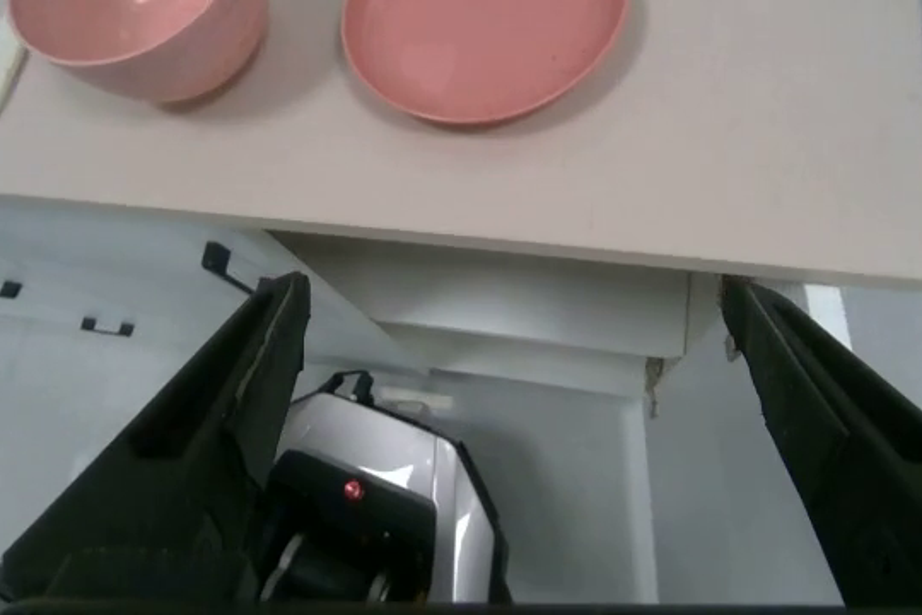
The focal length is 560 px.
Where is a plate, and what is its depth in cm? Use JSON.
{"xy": [465, 60], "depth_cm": 37.3}
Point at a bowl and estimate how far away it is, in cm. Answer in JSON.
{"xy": [157, 50], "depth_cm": 29.9}
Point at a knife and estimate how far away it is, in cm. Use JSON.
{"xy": [5, 57], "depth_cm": 41.0}
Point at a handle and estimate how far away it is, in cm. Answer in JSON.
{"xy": [9, 291], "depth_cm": 80.3}
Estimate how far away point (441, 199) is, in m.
0.339
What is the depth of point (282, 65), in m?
0.387
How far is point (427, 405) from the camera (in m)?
1.097
